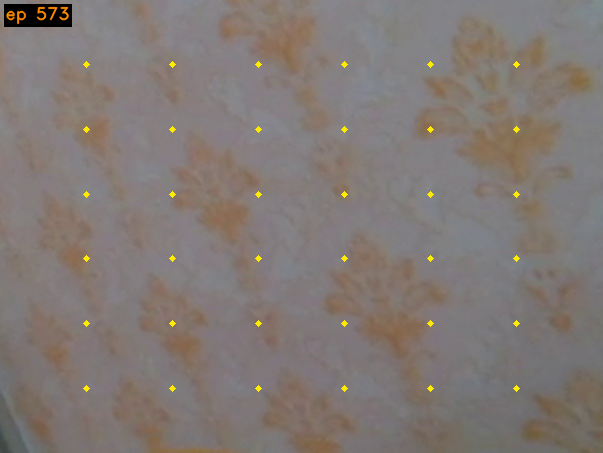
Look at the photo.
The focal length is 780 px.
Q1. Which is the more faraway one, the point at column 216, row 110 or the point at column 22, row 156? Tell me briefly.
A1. It's the point at column 22, row 156.

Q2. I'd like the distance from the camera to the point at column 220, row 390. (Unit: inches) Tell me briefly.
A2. Depth: 16.2 inches.

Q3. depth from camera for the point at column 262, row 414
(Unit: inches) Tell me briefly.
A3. Roughly 15.7 inches.

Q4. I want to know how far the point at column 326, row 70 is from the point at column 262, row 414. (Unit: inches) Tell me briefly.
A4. 7.3 inches or so.

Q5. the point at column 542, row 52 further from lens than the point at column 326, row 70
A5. Nope

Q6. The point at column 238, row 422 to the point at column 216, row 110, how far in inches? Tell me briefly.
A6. approx 6.7 inches

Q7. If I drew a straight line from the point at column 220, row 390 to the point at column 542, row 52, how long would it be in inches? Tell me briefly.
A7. Somewhere around 9.6 inches.

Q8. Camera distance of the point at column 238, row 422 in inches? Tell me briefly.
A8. That's 16.2 inches.

